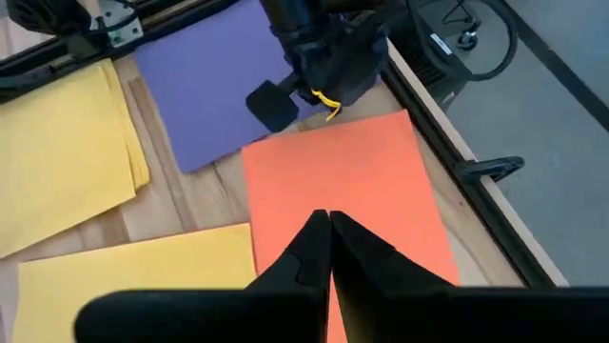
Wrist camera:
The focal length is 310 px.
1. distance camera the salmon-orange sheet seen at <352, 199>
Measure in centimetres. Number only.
39.3
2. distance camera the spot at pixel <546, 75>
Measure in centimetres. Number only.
119.6
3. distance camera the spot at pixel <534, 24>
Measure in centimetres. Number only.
126.8
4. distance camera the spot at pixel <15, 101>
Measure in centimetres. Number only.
46.6
